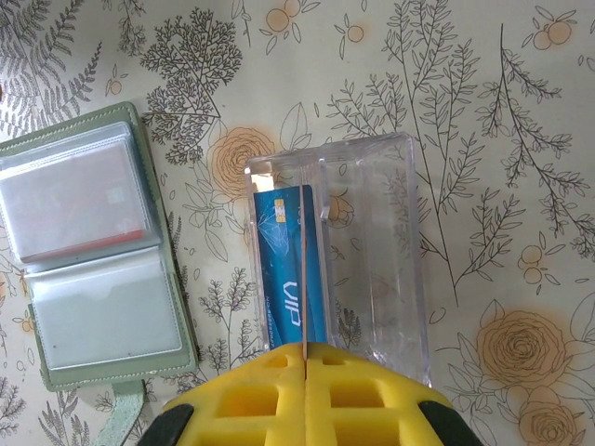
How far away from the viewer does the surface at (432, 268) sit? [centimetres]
18.6 cm

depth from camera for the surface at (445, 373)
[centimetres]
18.8 cm

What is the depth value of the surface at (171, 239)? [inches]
8.3 in

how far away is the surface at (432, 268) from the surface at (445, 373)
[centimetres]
5.5 cm

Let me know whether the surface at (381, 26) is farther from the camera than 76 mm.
Yes

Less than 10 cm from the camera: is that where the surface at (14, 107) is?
No

